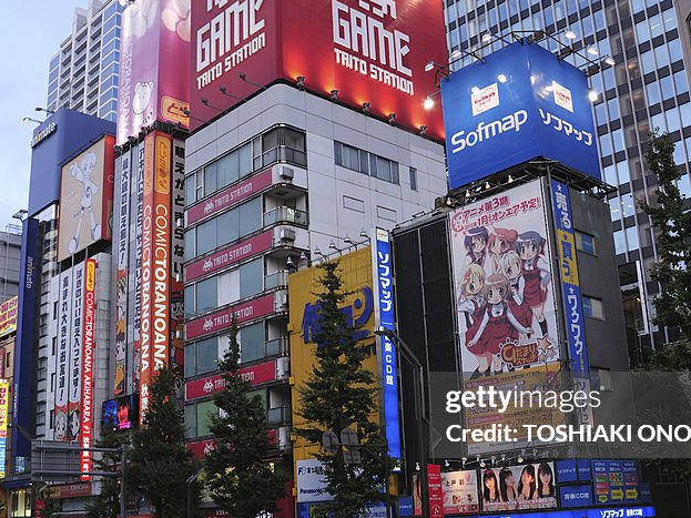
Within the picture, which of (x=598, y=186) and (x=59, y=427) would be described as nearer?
(x=598, y=186)

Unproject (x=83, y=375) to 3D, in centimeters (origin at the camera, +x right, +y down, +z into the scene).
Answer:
(-2174, 966, 6782)

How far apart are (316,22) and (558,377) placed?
108 ft

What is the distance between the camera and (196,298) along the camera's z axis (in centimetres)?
5411

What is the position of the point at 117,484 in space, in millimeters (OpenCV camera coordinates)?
(-13648, 13441, 48611)

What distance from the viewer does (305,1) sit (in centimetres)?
5719

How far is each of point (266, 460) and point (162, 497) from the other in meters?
6.01

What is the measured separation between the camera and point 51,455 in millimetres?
46799

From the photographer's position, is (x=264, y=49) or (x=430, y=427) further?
(x=264, y=49)

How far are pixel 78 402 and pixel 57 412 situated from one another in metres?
4.25

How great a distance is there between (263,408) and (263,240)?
1128 cm

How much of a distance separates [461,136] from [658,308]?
62.7 feet

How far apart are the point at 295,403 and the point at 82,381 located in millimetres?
29344

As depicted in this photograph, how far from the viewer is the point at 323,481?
3949cm

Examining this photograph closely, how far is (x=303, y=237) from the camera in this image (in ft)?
163

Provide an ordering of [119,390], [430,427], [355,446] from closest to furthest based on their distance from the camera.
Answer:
[355,446] < [430,427] < [119,390]

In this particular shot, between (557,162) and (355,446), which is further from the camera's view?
(557,162)

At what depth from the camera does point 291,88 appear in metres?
53.6

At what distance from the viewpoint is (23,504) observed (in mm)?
77767

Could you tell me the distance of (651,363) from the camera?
86.0ft

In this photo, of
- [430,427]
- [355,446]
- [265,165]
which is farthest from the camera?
[265,165]

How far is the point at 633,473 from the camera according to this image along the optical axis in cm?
3527

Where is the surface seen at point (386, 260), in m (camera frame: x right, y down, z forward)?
(2.06, 0.07, 41.96)
